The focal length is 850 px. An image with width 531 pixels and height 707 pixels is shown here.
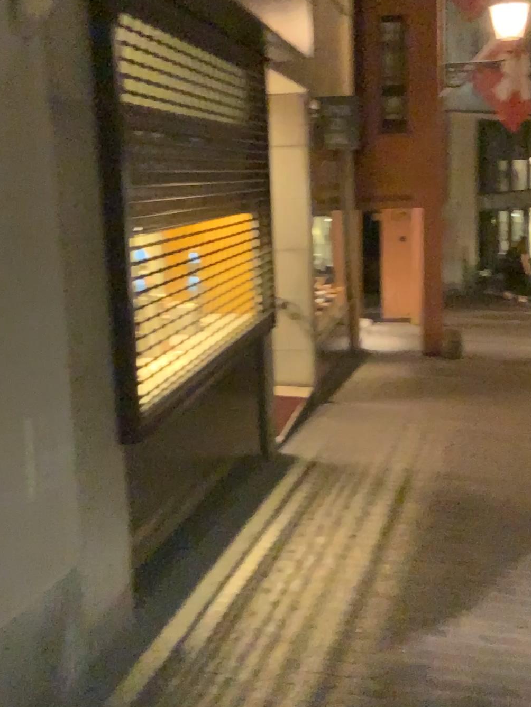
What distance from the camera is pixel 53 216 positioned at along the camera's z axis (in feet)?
9.63

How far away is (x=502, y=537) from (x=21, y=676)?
2.77 metres

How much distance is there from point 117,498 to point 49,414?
74 centimetres

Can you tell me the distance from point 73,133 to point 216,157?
162 centimetres

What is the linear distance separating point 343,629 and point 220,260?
2107 mm

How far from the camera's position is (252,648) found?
11.3ft

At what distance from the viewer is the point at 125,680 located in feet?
10.5

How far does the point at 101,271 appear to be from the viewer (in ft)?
10.8

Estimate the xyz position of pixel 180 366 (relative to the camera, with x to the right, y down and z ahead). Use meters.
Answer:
(-0.42, 0.07, 4.23)

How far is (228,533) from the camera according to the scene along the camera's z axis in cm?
469

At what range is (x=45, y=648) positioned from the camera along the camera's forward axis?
116 inches

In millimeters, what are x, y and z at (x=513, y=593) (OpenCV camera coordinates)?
(1149, 1107, 3970)

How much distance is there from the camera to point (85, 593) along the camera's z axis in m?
3.27

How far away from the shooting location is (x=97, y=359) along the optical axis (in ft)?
10.9

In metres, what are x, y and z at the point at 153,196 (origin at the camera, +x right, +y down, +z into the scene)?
(-0.50, -0.70, 3.77)

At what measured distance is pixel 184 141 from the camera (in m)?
4.15
